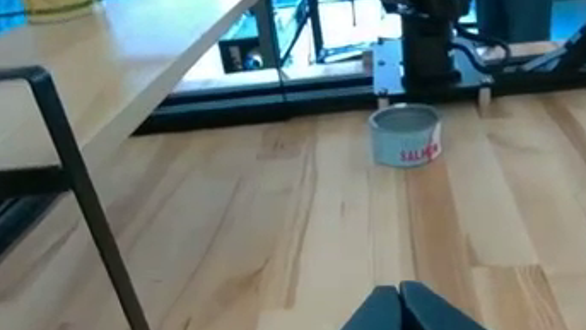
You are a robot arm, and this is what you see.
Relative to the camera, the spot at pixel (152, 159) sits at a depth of 572 millimeters.
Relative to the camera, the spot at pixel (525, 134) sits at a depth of 492 millimeters.
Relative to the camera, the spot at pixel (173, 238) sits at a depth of 430 millimeters.
